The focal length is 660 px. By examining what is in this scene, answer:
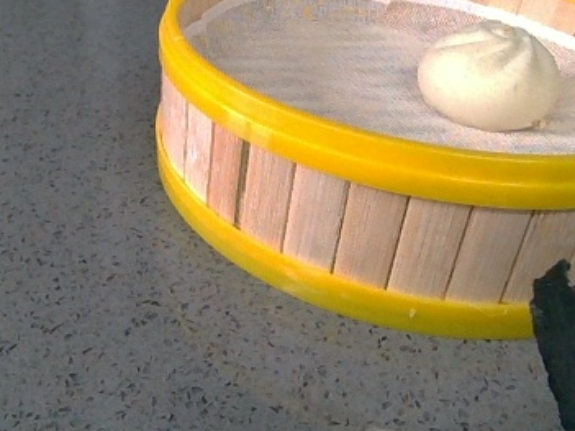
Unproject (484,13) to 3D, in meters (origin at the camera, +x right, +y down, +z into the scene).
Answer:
(0.107, -0.111, 0.367)

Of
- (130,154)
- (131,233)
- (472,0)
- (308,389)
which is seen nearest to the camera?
(308,389)

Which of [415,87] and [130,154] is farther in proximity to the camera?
[415,87]

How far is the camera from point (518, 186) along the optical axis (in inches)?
7.57

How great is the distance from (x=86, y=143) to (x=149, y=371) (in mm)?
137

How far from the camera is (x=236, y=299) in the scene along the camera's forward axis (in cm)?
22.5

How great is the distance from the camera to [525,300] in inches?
8.68

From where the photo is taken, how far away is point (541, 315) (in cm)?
10.6

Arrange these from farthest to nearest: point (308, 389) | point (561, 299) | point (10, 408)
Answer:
point (308, 389) > point (10, 408) > point (561, 299)

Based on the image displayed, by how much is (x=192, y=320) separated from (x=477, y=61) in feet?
0.528

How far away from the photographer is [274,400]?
194 mm

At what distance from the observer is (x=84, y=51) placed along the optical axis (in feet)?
1.240

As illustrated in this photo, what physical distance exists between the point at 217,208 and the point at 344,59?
137 millimetres

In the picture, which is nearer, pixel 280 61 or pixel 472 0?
pixel 280 61

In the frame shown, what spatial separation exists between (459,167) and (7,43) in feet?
0.997

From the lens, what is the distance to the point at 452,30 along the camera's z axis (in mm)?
370

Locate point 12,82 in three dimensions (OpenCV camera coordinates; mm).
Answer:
(-150, -72, 336)

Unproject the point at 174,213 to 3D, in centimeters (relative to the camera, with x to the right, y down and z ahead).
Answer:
(-4.5, -0.1, 25.8)

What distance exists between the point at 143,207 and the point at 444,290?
118 millimetres

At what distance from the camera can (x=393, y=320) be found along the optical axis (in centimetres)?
22.2

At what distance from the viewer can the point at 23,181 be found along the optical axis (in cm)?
26.4

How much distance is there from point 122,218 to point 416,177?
118mm

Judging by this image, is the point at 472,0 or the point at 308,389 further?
the point at 472,0
